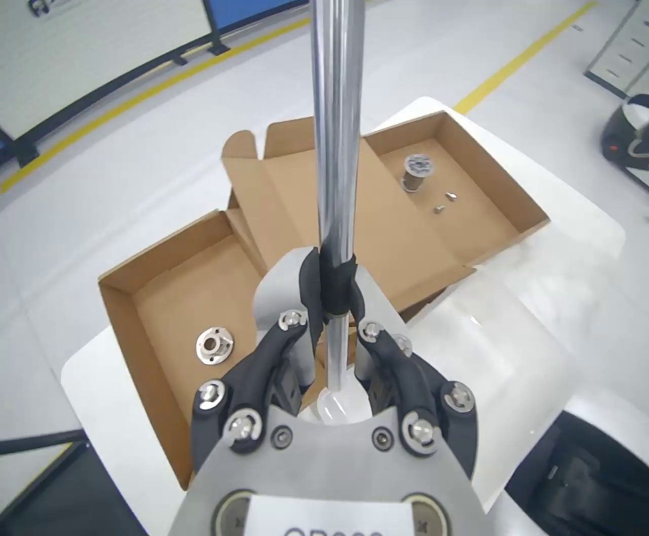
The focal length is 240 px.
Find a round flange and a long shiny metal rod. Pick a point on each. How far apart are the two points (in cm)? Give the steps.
Round flange: at (215, 345), depth ≈ 38.2 cm
Long shiny metal rod: at (336, 127), depth ≈ 8.6 cm
Difference across the image ≈ 24.5 cm
Depth difference = 38.2 - 8.6 = 29.6 cm
Straight-line distance = √(difference across the image² + depth difference²) = √(24.5² + 29.6²) = 38.4 cm
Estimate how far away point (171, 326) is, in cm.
39.0
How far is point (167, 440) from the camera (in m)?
0.29
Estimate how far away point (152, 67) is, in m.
1.43
